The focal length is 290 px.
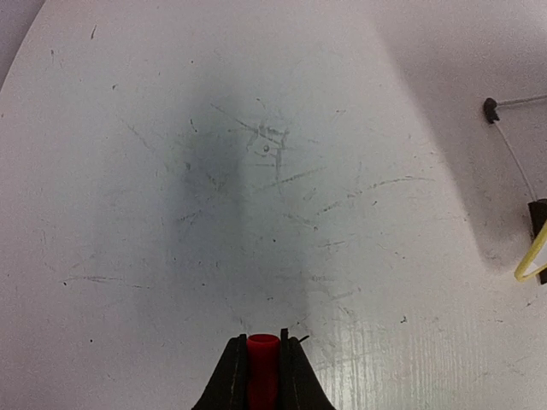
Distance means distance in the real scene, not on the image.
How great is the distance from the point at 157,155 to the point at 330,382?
200 mm

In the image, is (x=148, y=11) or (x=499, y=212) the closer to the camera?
(x=499, y=212)

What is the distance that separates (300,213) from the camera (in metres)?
0.188

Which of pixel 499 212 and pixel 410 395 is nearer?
pixel 410 395

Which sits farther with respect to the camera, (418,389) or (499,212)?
(499,212)

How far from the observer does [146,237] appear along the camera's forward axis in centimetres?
19.0

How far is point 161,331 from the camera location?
17.2cm

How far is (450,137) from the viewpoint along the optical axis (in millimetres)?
198

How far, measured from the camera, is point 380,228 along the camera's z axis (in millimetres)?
182

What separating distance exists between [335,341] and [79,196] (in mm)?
217

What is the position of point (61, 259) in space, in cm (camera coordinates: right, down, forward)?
(-16.2, 4.7, 18.9)

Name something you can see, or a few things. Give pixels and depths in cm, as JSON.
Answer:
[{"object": "tabletop", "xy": [171, 213], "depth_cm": 19.4}, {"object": "small red cap", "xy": [263, 367], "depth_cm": 7.3}]

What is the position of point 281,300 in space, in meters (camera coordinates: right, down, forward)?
(0.010, 0.063, 0.174)

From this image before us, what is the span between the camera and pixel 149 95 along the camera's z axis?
224 millimetres

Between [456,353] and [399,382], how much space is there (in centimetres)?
4.7

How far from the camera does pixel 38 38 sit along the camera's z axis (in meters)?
0.277

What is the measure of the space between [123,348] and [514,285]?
29.5cm

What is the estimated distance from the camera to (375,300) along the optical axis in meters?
0.170
